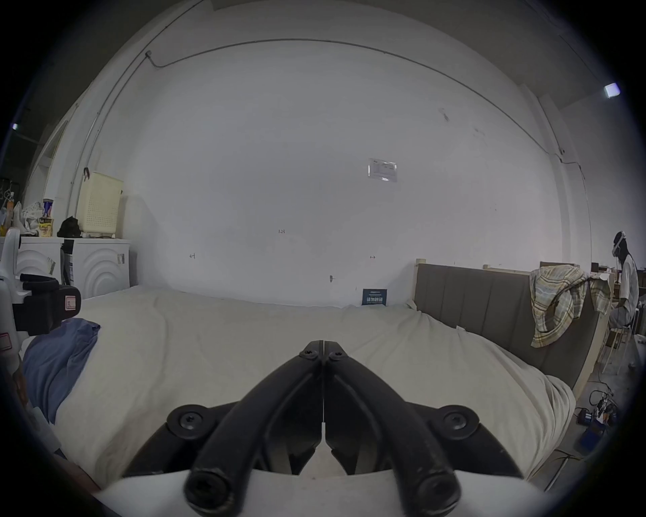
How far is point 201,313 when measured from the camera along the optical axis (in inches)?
30.27

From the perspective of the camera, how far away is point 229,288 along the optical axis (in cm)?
117.7

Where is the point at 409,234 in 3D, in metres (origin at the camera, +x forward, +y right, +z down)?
(1.284, 0.624, -0.177)

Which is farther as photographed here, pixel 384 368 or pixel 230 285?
pixel 230 285

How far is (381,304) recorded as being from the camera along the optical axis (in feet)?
4.109

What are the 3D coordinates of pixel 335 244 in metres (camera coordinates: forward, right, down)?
(1.237, 0.081, -0.091)

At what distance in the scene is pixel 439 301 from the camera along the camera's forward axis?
89.7 centimetres

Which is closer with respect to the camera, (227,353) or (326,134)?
(227,353)

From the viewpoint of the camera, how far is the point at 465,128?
1.329 m

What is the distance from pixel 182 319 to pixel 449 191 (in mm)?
1972

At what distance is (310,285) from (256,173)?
84.2cm

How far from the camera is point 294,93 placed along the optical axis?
1.174m

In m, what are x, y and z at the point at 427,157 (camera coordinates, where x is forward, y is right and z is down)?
(1.289, 0.871, -0.842)

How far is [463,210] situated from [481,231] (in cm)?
31.2

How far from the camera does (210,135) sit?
3.692 ft

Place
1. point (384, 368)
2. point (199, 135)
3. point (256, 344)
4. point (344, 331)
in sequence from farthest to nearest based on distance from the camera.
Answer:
point (199, 135)
point (344, 331)
point (256, 344)
point (384, 368)

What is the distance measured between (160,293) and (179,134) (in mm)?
1297

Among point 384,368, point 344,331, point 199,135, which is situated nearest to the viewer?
point 384,368

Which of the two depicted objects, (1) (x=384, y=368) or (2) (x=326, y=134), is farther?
(2) (x=326, y=134)

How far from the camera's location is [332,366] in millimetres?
81

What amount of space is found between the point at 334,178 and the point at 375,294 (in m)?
0.841

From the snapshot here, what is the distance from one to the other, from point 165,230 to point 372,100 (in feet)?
6.497

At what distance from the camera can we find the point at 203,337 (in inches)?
21.96
